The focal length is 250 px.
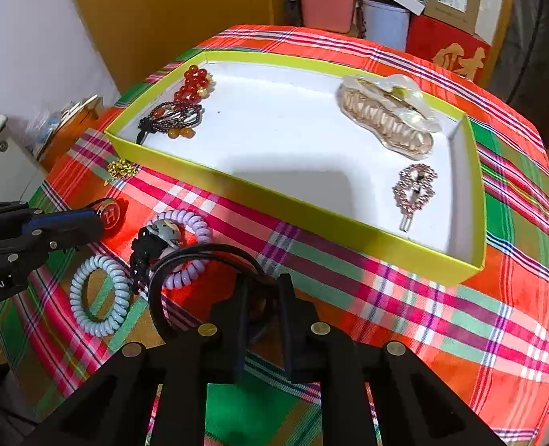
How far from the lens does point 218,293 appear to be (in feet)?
0.425

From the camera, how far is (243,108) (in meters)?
0.201

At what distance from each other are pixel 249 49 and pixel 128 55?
32.48 inches

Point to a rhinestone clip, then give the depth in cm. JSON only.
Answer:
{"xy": [414, 188], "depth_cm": 15.0}

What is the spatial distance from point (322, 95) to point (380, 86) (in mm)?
59

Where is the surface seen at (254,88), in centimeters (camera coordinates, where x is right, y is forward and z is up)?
(-1.8, 21.7, 13.2)

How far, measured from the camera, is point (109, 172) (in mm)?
180

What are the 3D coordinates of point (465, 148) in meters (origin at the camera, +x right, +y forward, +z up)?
(0.154, 0.146, 0.058)

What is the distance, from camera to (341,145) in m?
0.173

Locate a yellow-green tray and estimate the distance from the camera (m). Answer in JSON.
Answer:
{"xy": [302, 216], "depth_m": 0.129}

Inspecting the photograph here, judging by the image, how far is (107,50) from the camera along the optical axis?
2.191 ft

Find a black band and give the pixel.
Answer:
(190, 255)

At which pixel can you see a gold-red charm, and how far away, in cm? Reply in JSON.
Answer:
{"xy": [110, 213], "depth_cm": 14.4}

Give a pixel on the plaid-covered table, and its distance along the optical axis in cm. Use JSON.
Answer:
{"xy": [422, 311], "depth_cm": 11.5}

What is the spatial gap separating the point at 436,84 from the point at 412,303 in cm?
27.8

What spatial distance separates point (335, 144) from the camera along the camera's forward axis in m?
0.174

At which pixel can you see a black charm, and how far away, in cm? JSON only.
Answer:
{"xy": [150, 245], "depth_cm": 12.5}

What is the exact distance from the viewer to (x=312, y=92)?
208mm

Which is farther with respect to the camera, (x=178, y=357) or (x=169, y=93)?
(x=169, y=93)

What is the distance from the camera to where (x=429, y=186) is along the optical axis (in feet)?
0.484

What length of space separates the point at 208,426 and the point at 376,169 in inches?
7.53

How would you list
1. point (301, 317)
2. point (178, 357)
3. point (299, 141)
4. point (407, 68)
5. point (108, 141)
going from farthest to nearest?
point (407, 68) → point (108, 141) → point (299, 141) → point (301, 317) → point (178, 357)

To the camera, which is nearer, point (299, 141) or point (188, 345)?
point (188, 345)
